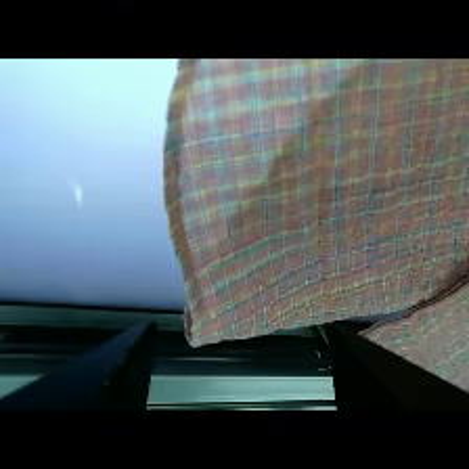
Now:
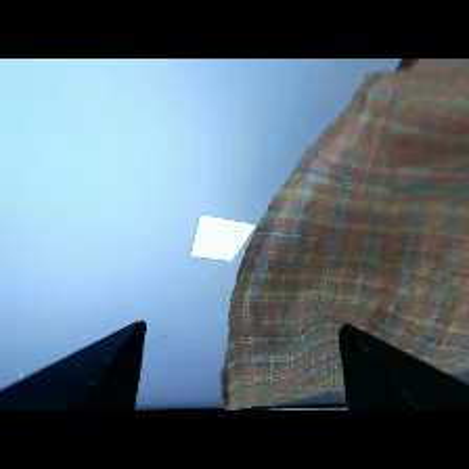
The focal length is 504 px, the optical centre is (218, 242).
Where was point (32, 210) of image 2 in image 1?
[102, 134]
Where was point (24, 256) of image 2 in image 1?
[92, 177]
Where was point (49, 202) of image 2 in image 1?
[119, 127]
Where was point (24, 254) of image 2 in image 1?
[92, 175]
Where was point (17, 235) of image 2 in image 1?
[87, 158]
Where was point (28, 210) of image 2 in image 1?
[98, 134]
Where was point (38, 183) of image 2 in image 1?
[109, 108]
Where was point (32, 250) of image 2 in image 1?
[100, 172]
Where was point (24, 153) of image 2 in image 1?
[96, 78]
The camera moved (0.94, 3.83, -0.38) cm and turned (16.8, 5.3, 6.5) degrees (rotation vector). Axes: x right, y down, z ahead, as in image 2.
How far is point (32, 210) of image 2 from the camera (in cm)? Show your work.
Same point in image 1: (102, 134)
Lens distortion: small
With the camera's turn undone = (102, 134) rotated by (-16.8, -5.3, -6.5) degrees = (50, 299)
Disparity in y = 299 - 210 = 89 px
Pixels from centre = 299 - 242 = 57 px
Depth = (focal length * move down - pixels from centre * move ahead) / disparity = (504 * 3.83 - 57 * (-0.38)) / 89 = (1930.32 - (-21.66)) / 89 = 1951.98 / 89 = 21.9 cm
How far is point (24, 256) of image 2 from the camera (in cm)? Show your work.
Same point in image 1: (92, 177)
Lens distortion: small
With the camera's turn undone = (92, 177) rotated by (-16.8, -5.3, -6.5) degrees = (41, 344)
Disparity in y = 344 - 256 = 88 px
Pixels from centre = 344 - 242 = 102 px
Depth = (focal length * move down - pixels from centre * move ahead) / disparity = (504 * 3.83 - 102 * (-0.38)) / 88 = (1930.32 - (-38.76)) / 88 = 1969.08 / 88 = 22.4 cm
